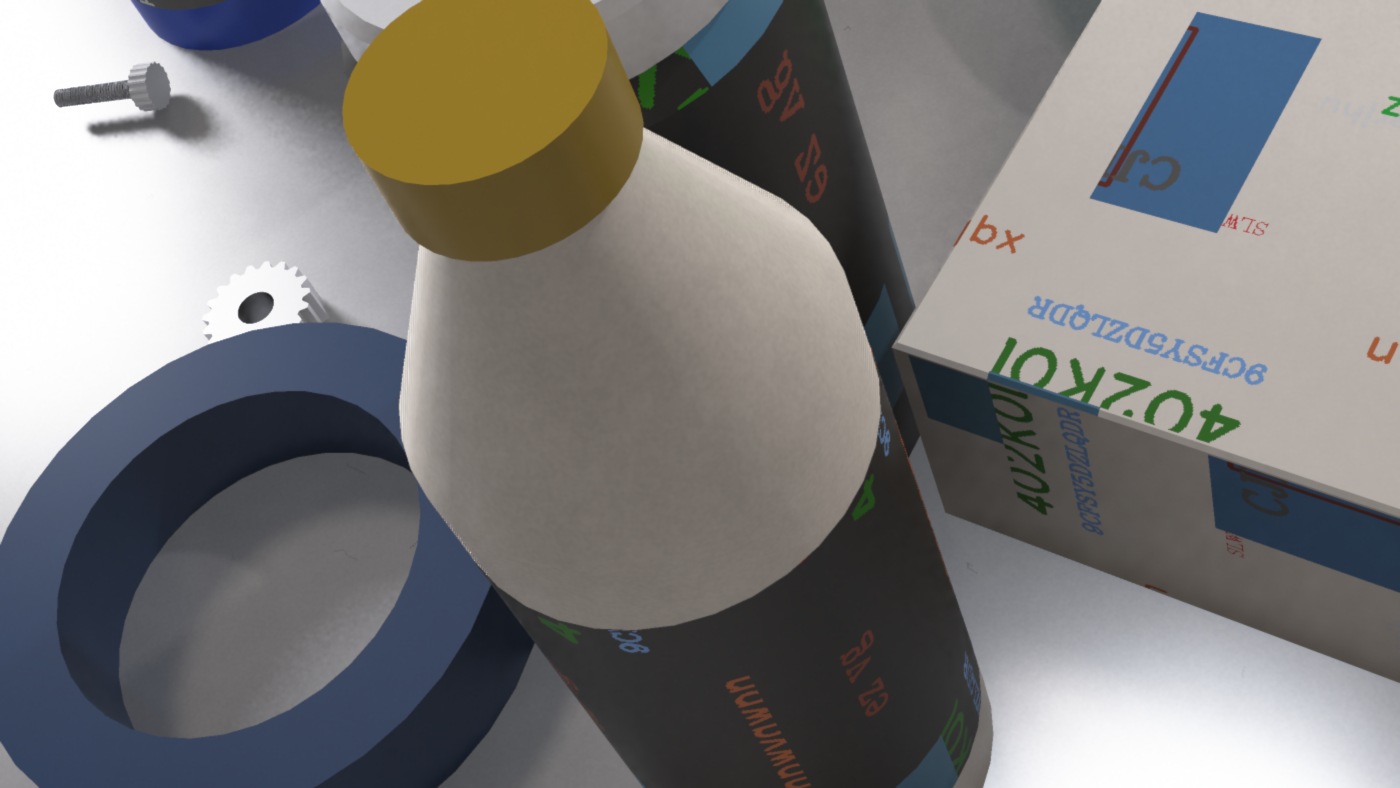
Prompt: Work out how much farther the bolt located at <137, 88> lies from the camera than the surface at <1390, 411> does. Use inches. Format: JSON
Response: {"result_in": 7.6}

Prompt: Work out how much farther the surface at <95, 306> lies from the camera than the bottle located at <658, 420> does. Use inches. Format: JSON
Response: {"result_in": 9.2}

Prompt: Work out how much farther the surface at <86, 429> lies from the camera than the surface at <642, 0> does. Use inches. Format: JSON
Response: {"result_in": 5.7}

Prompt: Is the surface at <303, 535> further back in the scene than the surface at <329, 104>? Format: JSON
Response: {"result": false}

